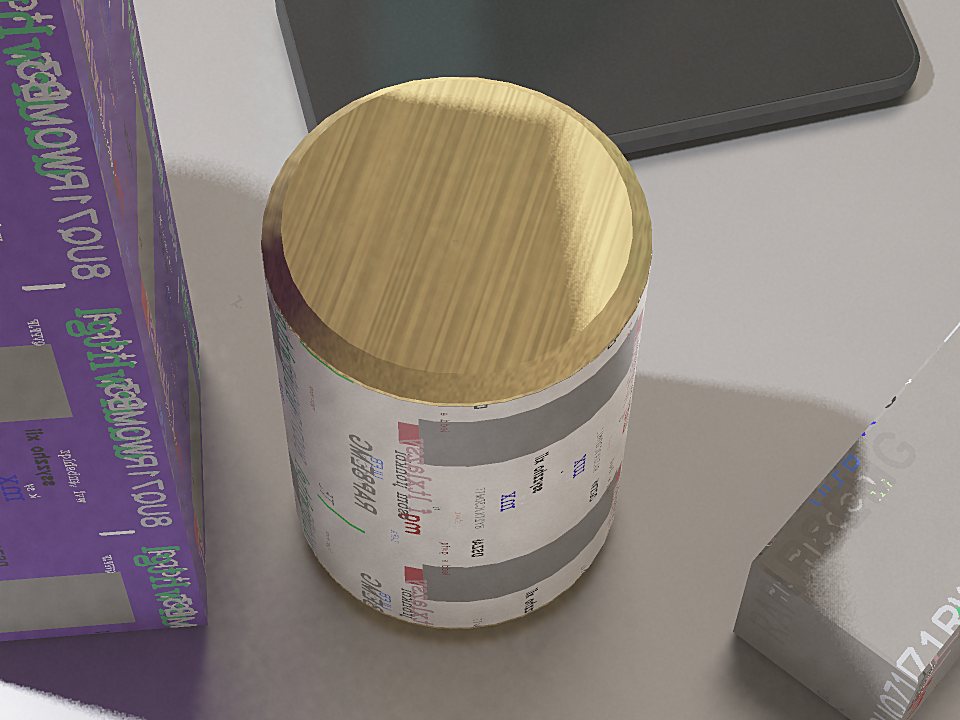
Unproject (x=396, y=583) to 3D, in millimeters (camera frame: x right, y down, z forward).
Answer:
(-18, 48, 475)

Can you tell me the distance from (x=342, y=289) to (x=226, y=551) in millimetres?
114

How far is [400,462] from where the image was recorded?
42.5 centimetres

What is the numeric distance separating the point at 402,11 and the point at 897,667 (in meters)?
0.22

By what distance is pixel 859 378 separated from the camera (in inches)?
20.79

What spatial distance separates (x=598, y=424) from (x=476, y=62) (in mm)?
158

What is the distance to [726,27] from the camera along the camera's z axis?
0.57 meters

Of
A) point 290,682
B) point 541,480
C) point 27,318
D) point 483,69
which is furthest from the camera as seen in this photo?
point 483,69

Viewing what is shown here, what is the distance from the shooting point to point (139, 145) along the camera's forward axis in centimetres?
41.2

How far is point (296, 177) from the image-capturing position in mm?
422

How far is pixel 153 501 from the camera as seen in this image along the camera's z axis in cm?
44.0

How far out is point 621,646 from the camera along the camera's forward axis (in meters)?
0.49

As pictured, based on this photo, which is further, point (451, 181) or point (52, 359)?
point (451, 181)

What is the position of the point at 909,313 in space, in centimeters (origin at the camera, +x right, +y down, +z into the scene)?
(10.4, -1.1, 53.7)

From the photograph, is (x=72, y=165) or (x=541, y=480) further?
(x=541, y=480)

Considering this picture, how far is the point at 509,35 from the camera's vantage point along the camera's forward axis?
56.8 centimetres

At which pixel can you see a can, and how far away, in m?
(456, 344), 0.404 m

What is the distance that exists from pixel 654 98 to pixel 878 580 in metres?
0.15
